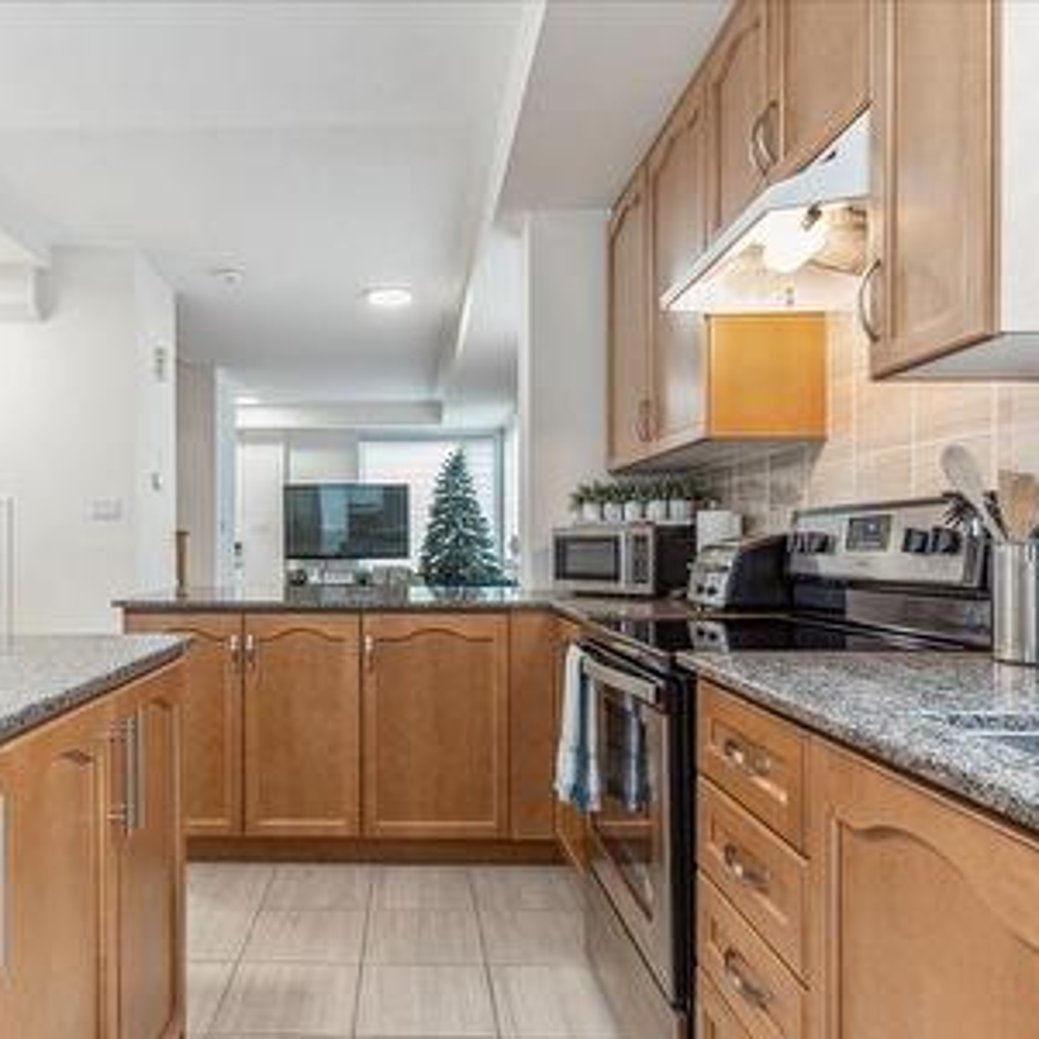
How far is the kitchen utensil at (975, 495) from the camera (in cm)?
150.6
